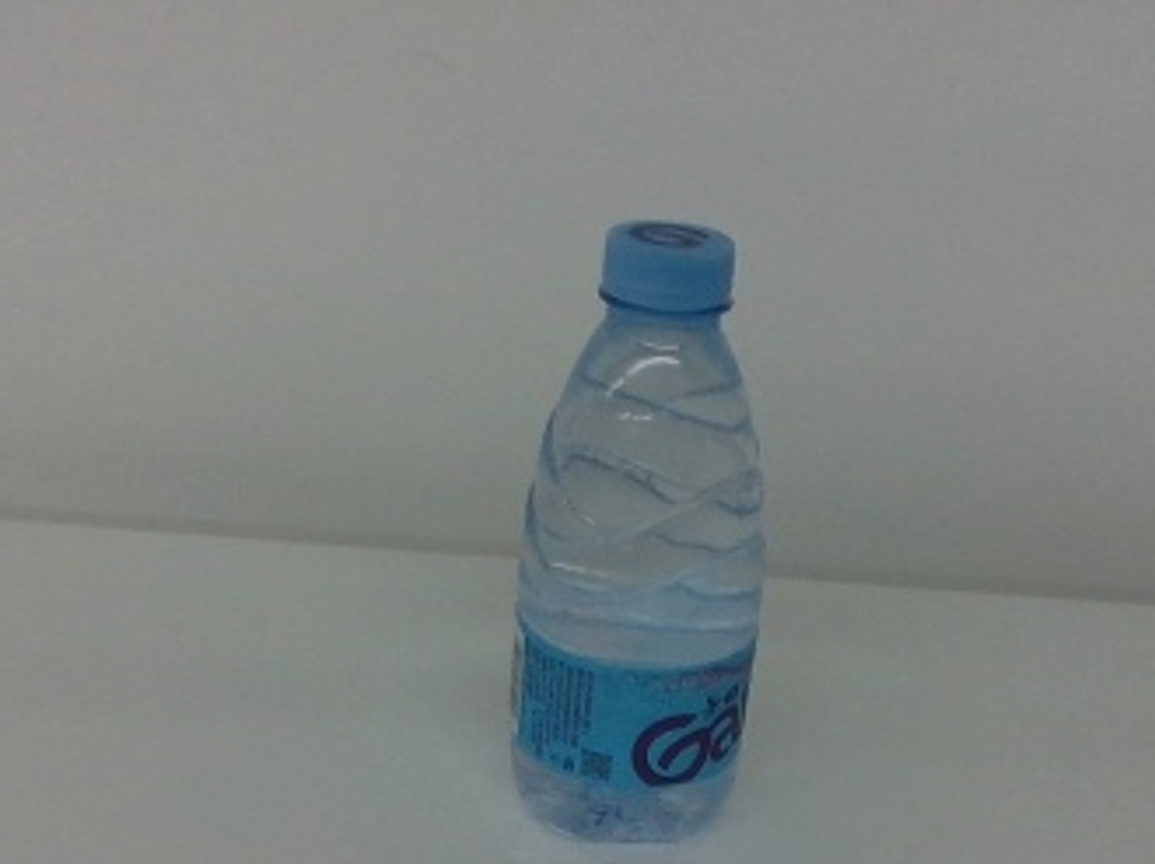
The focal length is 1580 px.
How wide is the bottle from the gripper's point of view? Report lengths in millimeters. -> 62
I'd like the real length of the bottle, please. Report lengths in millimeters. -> 160
